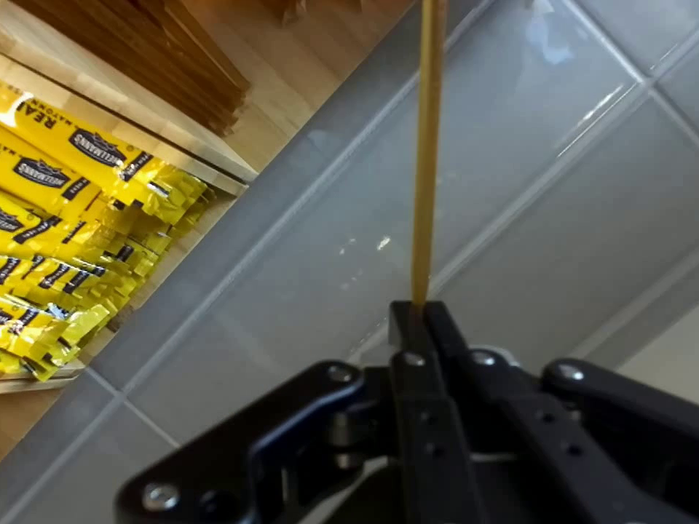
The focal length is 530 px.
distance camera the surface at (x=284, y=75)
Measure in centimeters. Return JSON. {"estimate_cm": 30.9}
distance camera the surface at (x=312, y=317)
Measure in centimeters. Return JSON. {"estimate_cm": 38.0}
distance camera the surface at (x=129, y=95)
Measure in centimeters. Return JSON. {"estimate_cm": 21.6}
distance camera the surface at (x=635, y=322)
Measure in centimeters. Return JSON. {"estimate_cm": 36.6}
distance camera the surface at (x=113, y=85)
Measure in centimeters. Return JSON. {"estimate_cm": 20.8}
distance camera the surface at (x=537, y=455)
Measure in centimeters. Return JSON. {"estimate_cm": 8.9}
